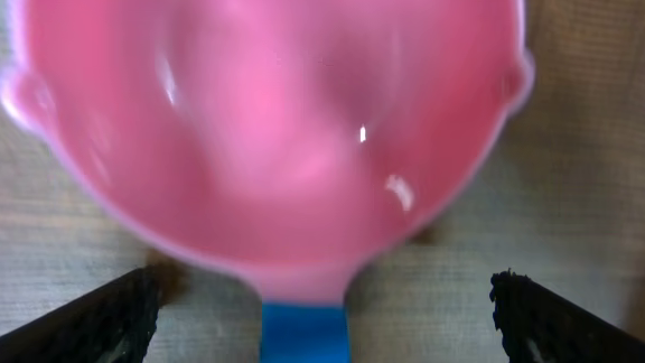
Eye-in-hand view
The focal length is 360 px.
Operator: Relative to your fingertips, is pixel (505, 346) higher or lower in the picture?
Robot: Pixel (505, 346) is lower in the picture.
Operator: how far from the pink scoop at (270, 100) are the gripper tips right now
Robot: I estimate 5.2cm.
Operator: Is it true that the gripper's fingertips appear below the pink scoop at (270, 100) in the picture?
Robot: Yes.
